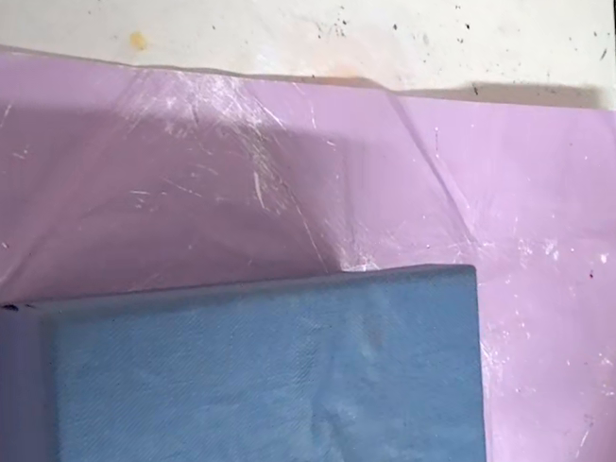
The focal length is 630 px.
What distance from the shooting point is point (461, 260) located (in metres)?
0.310

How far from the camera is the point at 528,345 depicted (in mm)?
336

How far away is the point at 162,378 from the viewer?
153mm

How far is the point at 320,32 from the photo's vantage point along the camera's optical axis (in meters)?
0.272

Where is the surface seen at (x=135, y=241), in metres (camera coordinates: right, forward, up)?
(-0.055, 0.228, -0.003)

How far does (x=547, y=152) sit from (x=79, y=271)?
256 millimetres

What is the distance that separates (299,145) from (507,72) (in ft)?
0.477

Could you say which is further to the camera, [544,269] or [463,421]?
[544,269]

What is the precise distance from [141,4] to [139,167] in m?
0.053

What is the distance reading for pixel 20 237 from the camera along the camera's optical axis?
8.27 inches

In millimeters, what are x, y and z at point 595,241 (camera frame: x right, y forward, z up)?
(183, 377, -6)

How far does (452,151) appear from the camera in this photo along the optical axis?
0.310 meters

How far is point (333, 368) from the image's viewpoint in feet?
0.581

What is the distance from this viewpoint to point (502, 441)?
32.2cm

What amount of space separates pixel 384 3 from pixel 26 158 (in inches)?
6.43

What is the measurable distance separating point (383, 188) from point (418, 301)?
0.327ft

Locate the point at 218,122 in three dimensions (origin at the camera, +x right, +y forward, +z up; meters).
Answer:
(-0.030, 0.244, 0.038)

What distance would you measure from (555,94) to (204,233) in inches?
9.19

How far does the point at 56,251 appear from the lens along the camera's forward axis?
215mm
